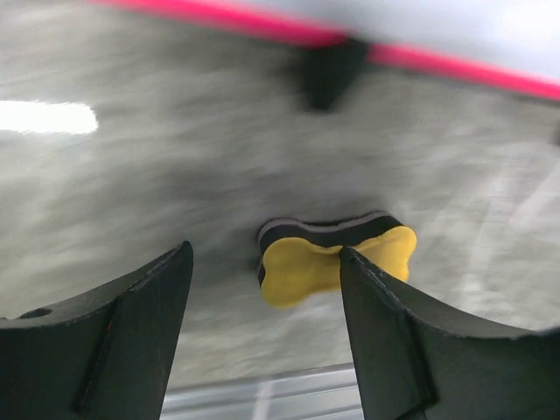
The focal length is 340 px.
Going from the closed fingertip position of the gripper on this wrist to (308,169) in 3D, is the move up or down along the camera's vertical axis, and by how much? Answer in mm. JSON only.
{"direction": "up", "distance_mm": 36}

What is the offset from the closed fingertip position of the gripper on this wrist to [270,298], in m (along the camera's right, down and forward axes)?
(0.002, 0.021, 0.004)

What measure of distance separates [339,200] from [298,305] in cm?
6.4

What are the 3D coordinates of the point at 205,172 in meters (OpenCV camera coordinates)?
(-0.029, -0.016, 0.136)

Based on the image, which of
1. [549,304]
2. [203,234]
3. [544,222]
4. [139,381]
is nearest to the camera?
[139,381]

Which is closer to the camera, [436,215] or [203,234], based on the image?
[203,234]

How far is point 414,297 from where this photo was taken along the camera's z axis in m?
0.09

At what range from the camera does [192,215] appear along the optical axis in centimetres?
14.4

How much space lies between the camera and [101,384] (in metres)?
0.07

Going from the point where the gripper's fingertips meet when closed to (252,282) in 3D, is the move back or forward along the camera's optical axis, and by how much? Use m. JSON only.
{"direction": "forward", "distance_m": 0.020}

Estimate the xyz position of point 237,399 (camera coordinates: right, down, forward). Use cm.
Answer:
(-2.5, 11.6, 21.0)

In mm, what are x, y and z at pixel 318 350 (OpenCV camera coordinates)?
(25, 84, 208)

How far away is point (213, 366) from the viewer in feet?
0.63

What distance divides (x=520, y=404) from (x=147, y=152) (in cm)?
12.5

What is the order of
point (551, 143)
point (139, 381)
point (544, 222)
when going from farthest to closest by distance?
point (544, 222) → point (551, 143) → point (139, 381)

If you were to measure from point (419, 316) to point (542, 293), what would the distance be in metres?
0.23

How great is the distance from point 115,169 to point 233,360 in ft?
0.41

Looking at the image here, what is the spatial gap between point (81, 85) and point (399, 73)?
0.383 ft

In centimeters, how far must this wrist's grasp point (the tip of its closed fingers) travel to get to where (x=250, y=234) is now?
1.2

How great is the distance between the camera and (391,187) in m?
0.16

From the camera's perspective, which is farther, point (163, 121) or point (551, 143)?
point (551, 143)

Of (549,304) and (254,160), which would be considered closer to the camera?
(254,160)

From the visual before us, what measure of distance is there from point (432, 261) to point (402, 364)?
0.440ft

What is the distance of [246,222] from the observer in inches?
5.99

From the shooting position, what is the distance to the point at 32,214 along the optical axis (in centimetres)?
12.7

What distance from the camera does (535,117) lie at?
0.17 metres

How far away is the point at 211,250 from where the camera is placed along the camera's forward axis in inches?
6.08
